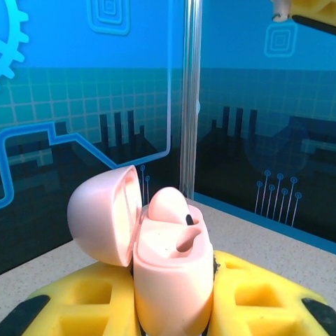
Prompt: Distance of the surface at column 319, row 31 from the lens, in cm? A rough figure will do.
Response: Looks like 60 cm.

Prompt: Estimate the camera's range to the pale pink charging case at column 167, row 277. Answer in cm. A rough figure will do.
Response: Maybe 6 cm.

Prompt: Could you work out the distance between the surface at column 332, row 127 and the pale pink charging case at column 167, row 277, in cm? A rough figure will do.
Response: Best guess: 70 cm.

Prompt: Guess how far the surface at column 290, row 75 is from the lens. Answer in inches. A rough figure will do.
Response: 26 in or so.

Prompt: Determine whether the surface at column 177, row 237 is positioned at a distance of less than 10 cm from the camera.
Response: yes

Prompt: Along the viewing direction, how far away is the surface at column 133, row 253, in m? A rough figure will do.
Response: Maybe 0.07 m.

